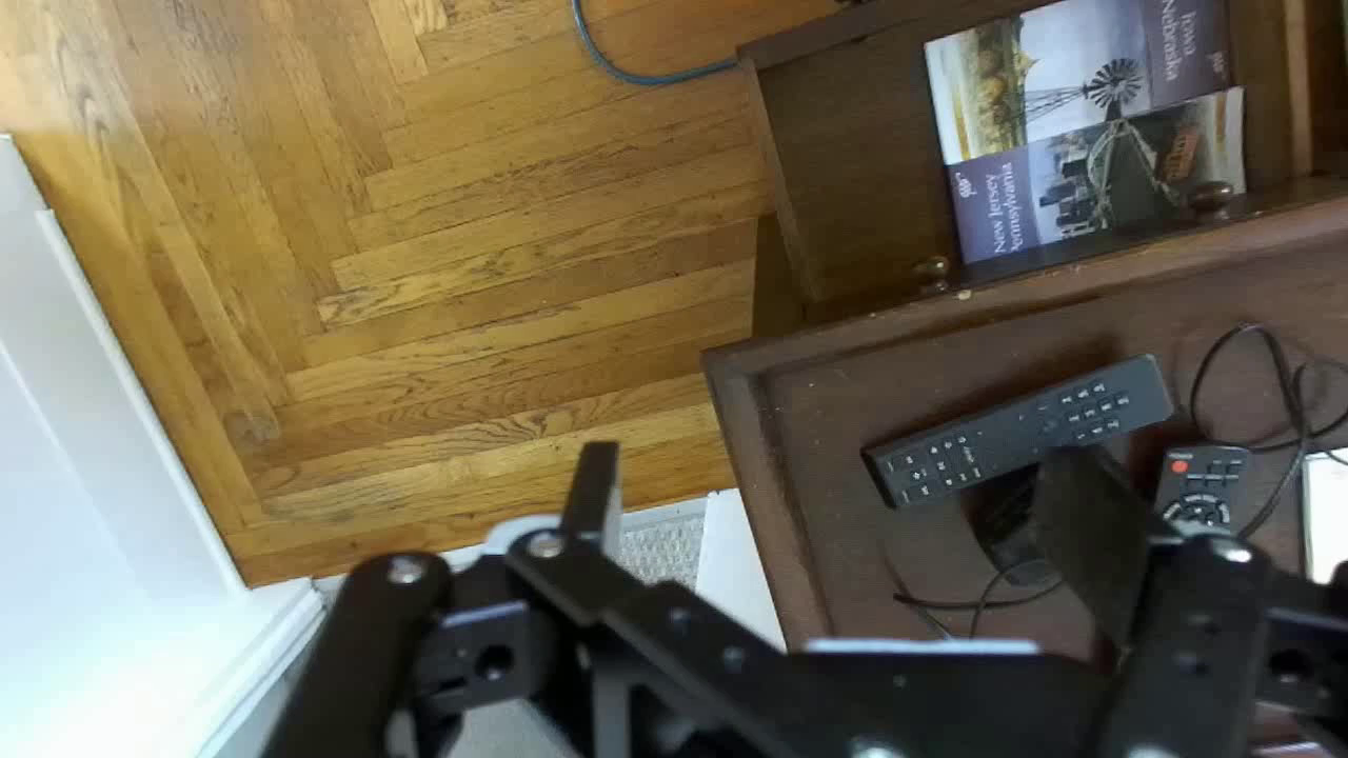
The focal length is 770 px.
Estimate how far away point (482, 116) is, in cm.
110.3
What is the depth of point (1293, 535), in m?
0.51
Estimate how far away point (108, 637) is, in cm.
114.9
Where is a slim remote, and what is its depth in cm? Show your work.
Position in the image: (1111, 401)
Opposite edges: (877, 481), (1162, 384)
Size in pixels = sqrt((1162 - 877)^2 + (481 - 384)^2) = 301 px
Physical size: about 17.6 cm
Distance from the camera = focal length * physical size / size in pixels = 770 * 17.6 / 301 = 45.0 cm
